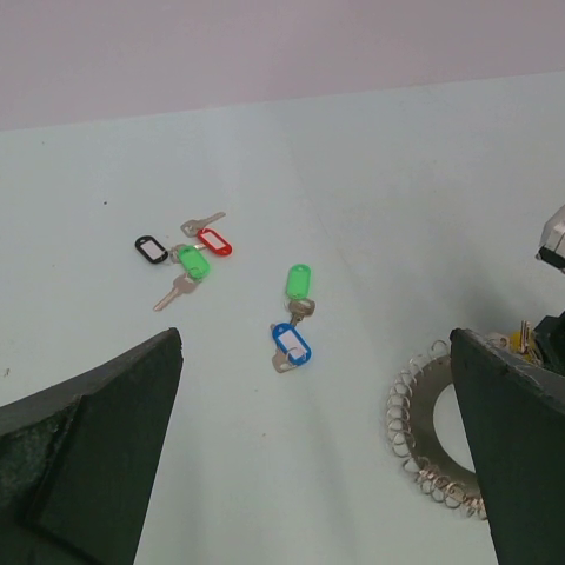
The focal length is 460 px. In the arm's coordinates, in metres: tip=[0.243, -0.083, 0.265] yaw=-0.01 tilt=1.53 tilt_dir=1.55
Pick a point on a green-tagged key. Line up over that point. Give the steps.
Green-tagged key: pixel (298, 281)
Spot straight below the gripper: (306, 510)
Gap right in the picture: about -0.010 m
Gap up in the picture: about 0.219 m
Picture right, in the arm's axes = (cos(yaw), sin(yaw)) = (cos(-0.01), sin(-0.01)) = (1.000, -0.010)
Picture up, in the arm's axes = (-sin(yaw), cos(yaw)) = (0.010, 1.000)
Move = gap right * picture right + gap up * picture up = -0.010 * (1.000, -0.010) + 0.219 * (0.010, 1.000) = (-0.008, 0.219) m
New position = tip + move = (0.243, -0.083) + (-0.008, 0.219) = (0.235, 0.136) m
Distance to move = sqrt((-0.008)^2 + 0.219^2) = 0.219 m
Lined up to begin with (within 0.02 m)? 0.219 >= 0.02, so no
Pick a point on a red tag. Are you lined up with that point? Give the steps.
Red tag: pixel (212, 240)
Spot straight below the gripper: (306, 510)
Gap right in the picture: about -0.107 m
Gap up in the picture: about 0.273 m
Picture right, in the arm's axes = (cos(yaw), sin(yaw)) = (cos(-0.01), sin(-0.01)) = (1.000, -0.010)
Picture up, in the arm's axes = (-sin(yaw), cos(yaw)) = (0.010, 1.000)
Move = gap right * picture right + gap up * picture up = -0.107 * (1.000, -0.010) + 0.273 * (0.010, 1.000) = (-0.104, 0.274) m
New position = tip + move = (0.243, -0.083) + (-0.104, 0.274) = (0.139, 0.191) m
Distance to move = sqrt((-0.104)^2 + 0.274^2) = 0.293 m
Lined up (within 0.02 m)? 0.293 >= 0.02, so no
